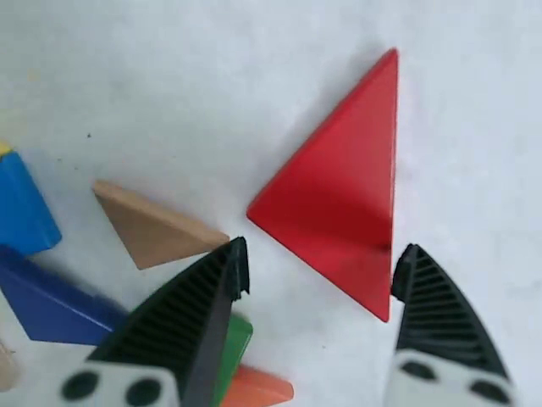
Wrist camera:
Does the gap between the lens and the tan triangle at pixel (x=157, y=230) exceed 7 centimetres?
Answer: Yes.
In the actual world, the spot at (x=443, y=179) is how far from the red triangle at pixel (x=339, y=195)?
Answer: 3.5 centimetres.
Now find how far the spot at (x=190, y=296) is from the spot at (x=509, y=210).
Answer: 10.7 centimetres.
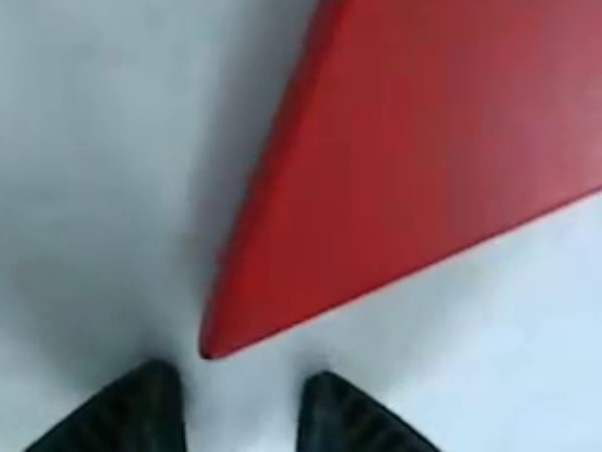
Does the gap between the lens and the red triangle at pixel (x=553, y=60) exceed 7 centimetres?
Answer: Yes.
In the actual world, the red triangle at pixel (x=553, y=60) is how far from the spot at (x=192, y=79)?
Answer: 4.1 centimetres.
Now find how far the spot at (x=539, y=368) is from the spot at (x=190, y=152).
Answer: 5.8 centimetres.
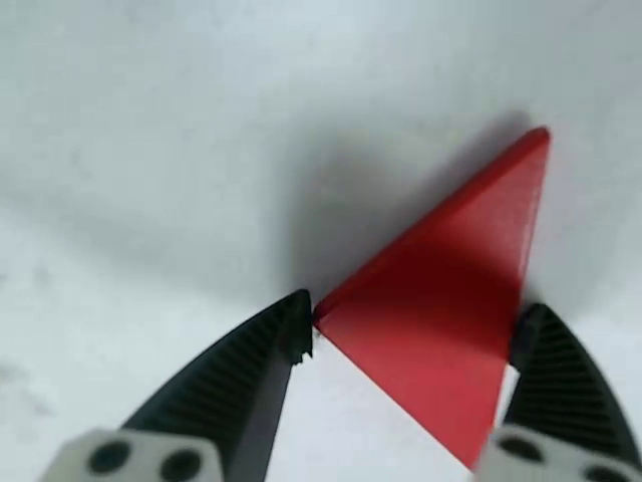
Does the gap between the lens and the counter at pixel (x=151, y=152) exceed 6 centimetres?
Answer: Yes.
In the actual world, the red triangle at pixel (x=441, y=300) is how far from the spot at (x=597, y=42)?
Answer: 7.2 centimetres.
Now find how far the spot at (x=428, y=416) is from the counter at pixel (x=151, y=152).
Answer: 11.4 centimetres.
